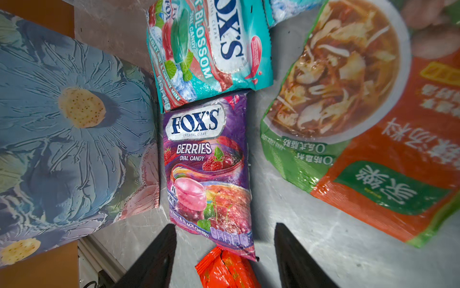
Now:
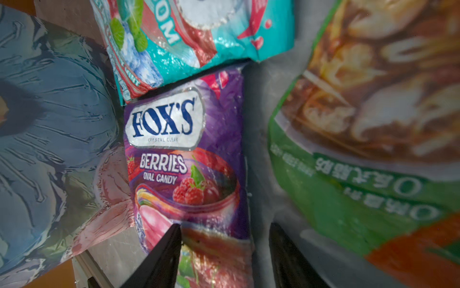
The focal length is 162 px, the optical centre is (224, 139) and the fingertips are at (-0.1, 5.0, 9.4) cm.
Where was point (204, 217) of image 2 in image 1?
[222, 176]
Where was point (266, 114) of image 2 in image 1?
[259, 118]
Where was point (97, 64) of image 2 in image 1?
[147, 85]
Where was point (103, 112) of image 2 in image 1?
[148, 117]
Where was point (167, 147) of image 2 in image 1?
[197, 139]
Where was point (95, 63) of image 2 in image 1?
[146, 84]
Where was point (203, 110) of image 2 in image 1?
[224, 114]
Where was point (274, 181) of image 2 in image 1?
[263, 157]
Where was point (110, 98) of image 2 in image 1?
[152, 108]
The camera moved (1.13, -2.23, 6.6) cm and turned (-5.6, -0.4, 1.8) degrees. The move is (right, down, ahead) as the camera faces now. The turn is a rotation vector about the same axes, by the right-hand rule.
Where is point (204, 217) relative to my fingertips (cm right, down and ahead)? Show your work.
Match in image 1: (222, 176)
Lens distortion: small
Without the rotation = (222, 176) rotated by (5.6, 0.4, -1.8) degrees = (224, 160)
Parallax in y = 160 - 217 = -57 px
Pixels from centre = 160 - 139 = 21 px
Depth = (focal length × move down - pixels from centre × move ahead) / parallax = (162 × (-2.23) - 21 × 6.6) / (-57) = (-361.26 - 138.6) / (-57) = -499.86 / (-57) = 8.8 cm
Right of the camera ≈ -1.1 cm
Down from the camera ≈ 4.0 cm
Offset = (right, down, depth) - fingertips = (-1.1, 4.0, 8.8) - (-0.1, 5.0, 9.4) = (-1.0, -1.0, -0.6) cm
Is that point where the fingertips would close? maybe
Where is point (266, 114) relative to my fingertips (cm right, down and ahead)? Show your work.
Match in image 1: (259, 118)
Lens distortion: small, but non-square pixels can throw off triangulation
Depth ≈ 9.2 cm
Right of the camera = (x - centre x) × depth / focal length = (266 - 224) × 9.2 / 162 = 2.4 cm
Down from the camera = (y - centre y) × depth / focal length = (114 - 139) × 9.2 / 162 = -1.4 cm
Offset = (right, down, depth) - fingertips = (2.4, -1.4, 9.2) - (-0.1, 5.0, 9.4) = (2.5, -6.4, -0.2) cm
Is that point where the fingertips would close? no
